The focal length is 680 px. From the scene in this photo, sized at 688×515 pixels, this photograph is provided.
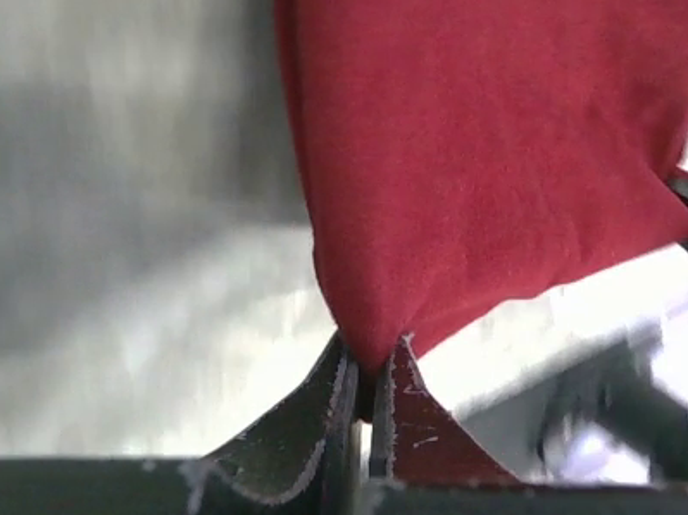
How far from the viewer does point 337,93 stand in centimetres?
16.7

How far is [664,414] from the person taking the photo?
494 mm

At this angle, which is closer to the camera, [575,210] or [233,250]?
[233,250]

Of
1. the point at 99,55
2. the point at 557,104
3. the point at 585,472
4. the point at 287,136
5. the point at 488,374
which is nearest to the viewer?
the point at 99,55

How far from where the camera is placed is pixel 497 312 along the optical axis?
12.61 inches

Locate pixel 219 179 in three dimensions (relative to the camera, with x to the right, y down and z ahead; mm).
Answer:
(-30, -19, 166)

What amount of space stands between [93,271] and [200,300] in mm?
34

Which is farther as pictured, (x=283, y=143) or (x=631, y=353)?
(x=631, y=353)

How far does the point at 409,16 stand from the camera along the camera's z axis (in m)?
0.178

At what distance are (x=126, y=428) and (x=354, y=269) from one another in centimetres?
8.0

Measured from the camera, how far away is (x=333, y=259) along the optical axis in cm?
16.5

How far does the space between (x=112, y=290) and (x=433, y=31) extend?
109 mm

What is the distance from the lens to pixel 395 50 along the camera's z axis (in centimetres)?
17.9

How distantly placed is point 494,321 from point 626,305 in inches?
7.61

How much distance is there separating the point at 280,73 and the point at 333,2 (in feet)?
0.068

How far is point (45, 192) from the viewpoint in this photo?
0.455ft

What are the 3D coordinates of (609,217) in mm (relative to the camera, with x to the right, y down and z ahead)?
(108, -16, 265)

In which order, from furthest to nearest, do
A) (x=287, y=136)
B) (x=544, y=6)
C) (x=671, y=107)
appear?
(x=671, y=107), (x=544, y=6), (x=287, y=136)

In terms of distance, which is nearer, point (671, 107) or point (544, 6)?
point (544, 6)

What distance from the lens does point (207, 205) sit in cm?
16.8

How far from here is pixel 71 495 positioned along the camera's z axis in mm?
34

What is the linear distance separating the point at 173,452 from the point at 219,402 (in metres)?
0.020

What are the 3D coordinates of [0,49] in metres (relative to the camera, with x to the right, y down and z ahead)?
(-0.058, -0.036, 0.120)
